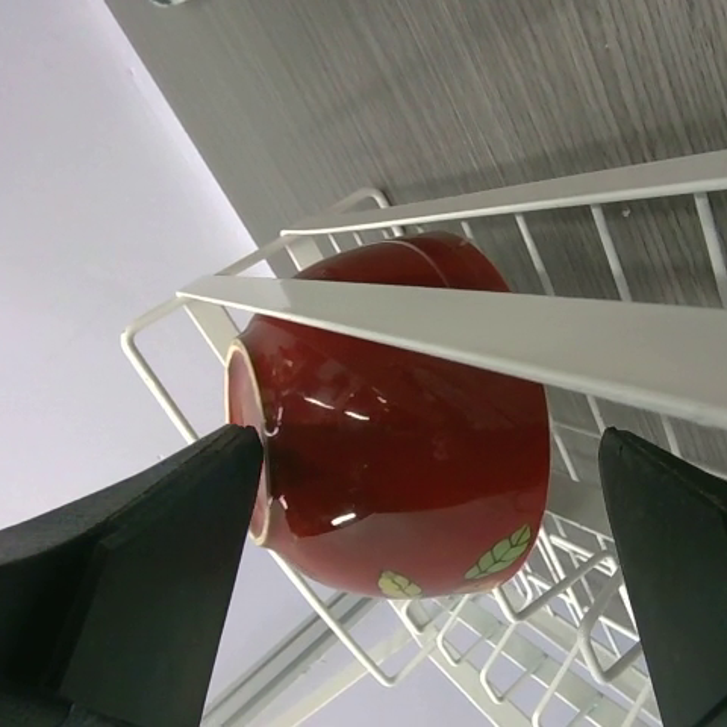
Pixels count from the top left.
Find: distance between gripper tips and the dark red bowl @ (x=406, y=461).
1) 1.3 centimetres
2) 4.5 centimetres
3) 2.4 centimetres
1
